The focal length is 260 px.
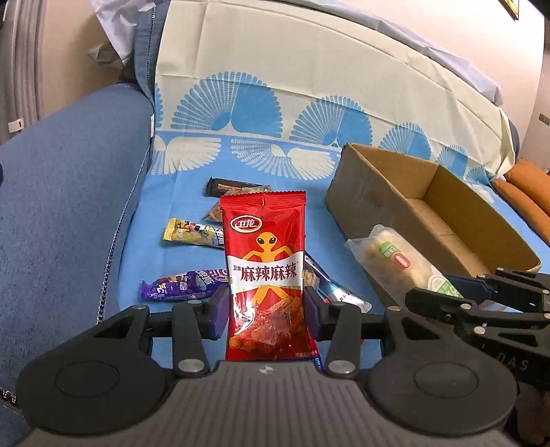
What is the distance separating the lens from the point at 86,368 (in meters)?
0.048

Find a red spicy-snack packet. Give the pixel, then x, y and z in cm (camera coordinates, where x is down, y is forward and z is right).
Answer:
(264, 261), at (2.0, 16.1, -0.2)

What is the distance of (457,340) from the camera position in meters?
0.058

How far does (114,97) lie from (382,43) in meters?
0.743

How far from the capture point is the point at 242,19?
1.525ft

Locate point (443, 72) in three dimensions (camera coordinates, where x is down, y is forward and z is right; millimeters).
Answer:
(-587, 647, 657)

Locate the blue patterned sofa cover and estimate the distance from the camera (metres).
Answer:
(179, 192), 0.433 metres

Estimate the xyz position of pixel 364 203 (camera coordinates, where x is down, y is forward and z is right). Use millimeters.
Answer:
(-39, 365, 147)

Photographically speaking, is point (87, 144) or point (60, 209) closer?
point (60, 209)

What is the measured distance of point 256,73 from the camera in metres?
0.540

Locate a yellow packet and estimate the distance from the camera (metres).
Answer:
(193,234), 0.321 metres

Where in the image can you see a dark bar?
(230, 187)

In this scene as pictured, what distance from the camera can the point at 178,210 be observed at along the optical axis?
0.393 meters

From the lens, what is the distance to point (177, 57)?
18.28 inches

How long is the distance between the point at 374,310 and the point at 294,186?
0.307 meters

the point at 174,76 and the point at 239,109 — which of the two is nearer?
the point at 174,76

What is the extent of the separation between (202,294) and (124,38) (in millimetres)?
619

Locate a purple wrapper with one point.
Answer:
(182, 285)

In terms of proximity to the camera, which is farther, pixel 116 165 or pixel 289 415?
pixel 116 165

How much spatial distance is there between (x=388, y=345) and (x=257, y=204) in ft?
0.424

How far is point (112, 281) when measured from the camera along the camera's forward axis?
246 mm

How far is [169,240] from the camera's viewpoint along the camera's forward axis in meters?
0.337
